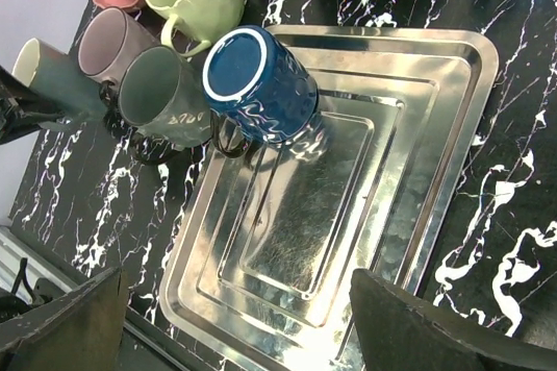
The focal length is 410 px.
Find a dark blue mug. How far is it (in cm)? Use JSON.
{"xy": [264, 84], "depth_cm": 35.3}
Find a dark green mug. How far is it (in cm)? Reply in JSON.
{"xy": [160, 94], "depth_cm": 46.2}
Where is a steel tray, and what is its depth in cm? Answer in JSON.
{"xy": [426, 156], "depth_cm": 34.6}
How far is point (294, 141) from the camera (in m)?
0.420
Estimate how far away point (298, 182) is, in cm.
40.9
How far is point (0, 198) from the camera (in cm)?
72.1
